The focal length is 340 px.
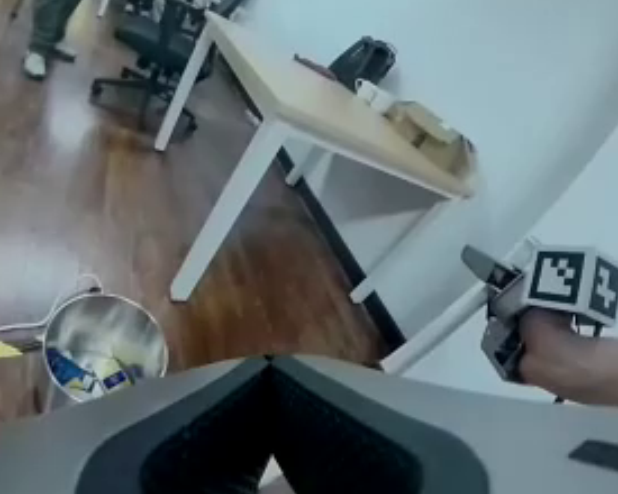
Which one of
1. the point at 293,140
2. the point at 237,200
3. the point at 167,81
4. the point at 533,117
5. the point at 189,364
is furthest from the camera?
the point at 293,140

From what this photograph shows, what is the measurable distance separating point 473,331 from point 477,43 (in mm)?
1224

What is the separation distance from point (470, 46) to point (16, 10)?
3.222 metres

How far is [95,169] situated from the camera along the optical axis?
4.069ft

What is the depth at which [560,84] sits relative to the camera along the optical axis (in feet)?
3.438

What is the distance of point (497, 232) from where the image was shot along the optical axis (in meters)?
1.252

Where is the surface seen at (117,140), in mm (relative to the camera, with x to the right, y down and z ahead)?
(-941, -505, 1450)

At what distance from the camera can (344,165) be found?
190.5 cm

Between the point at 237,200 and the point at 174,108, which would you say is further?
the point at 174,108

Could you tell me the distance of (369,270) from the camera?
170.6 centimetres

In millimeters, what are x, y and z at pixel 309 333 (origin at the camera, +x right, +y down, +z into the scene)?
(2, 344, 1357)

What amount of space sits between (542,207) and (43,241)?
1.713m

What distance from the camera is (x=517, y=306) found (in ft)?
1.092

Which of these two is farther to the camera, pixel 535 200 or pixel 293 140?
pixel 293 140

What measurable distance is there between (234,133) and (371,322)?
61.46 inches

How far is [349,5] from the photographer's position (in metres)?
1.947

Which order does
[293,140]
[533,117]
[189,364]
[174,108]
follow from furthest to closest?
1. [293,140]
2. [174,108]
3. [533,117]
4. [189,364]

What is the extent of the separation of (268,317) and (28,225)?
0.909 metres

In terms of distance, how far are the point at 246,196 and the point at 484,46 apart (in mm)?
1294

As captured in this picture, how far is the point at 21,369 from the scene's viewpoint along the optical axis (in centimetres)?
65.5

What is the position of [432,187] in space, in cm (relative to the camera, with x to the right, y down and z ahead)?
(45.3, -20.7, 119.8)

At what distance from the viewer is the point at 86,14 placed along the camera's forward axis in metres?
2.309
